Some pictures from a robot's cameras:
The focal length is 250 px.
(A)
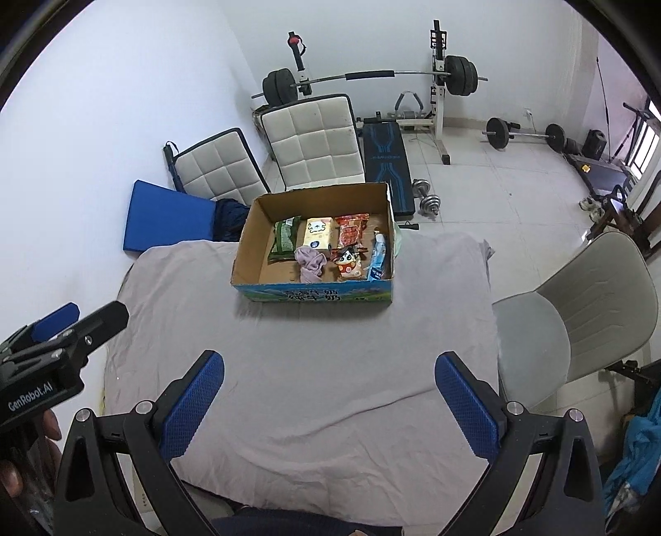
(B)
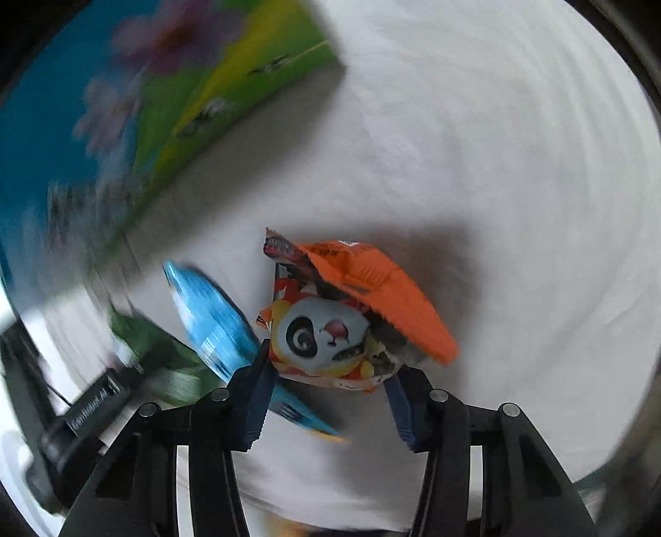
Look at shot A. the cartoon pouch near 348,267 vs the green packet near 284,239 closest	The cartoon pouch
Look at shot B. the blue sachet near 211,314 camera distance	5.0 inches
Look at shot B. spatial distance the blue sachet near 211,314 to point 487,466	5.6 inches
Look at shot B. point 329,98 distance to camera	3.7 inches
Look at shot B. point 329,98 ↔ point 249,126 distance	1.7 inches
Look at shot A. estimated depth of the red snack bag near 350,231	22.3 inches
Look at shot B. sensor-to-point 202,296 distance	5.0 inches
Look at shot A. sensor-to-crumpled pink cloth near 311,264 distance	20.9 inches
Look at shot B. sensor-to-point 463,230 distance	3.9 inches
